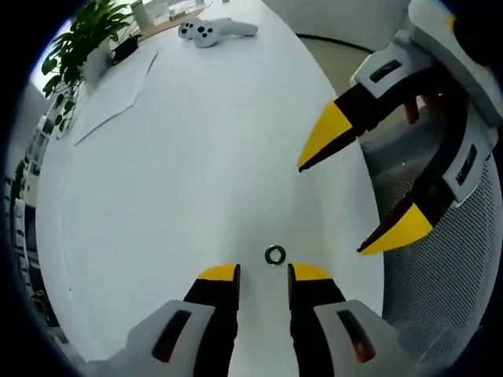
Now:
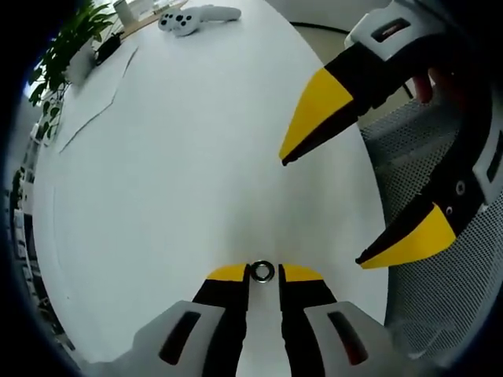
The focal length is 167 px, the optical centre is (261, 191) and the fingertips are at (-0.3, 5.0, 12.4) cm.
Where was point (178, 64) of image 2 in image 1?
[197, 73]
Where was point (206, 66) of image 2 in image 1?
[225, 78]
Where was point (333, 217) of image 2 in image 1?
[334, 214]
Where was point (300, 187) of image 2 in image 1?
[307, 189]
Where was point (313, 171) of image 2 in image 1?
[319, 177]
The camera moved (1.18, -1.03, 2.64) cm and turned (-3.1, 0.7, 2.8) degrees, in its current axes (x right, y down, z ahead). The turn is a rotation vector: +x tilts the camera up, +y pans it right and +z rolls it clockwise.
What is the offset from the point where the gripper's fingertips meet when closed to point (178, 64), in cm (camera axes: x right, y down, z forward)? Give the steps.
Same point in image 1: (197, 73)
Lens distortion: too large to triangulate
Depth by eye ~ 16.6 cm
Right of the camera ~ -12.1 cm
Down from the camera ~ -18.4 cm
From the fingertips = (right, down, depth) - fingertips = (-12.1, -18.4, 16.6) - (-0.3, 5.0, 12.4) = (-11.8, -23.4, 4.2) cm
If I closed now, would that point be between the fingertips? no
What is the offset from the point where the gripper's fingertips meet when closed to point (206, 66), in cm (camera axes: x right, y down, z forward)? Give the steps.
Same point in image 1: (225, 78)
Lens distortion: too large to triangulate
Depth by eye ~ 16.3 cm
Right of the camera ~ -7.2 cm
Down from the camera ~ -16.3 cm
From the fingertips = (right, down, depth) - fingertips = (-7.2, -16.3, 16.3) - (-0.3, 5.0, 12.4) = (-6.9, -21.3, 3.9) cm
If I closed now, would that point be between the fingertips? no
